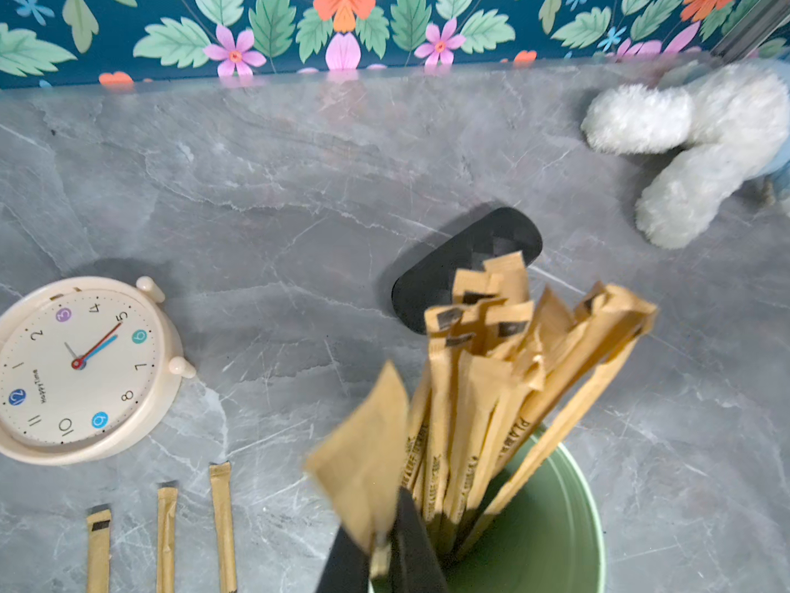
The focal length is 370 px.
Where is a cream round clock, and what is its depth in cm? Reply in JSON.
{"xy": [79, 367], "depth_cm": 26.5}
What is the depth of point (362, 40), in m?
0.436
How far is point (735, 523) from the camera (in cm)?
32.1
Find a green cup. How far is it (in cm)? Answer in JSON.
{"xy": [554, 575], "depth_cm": 17.4}
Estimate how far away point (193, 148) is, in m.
0.378
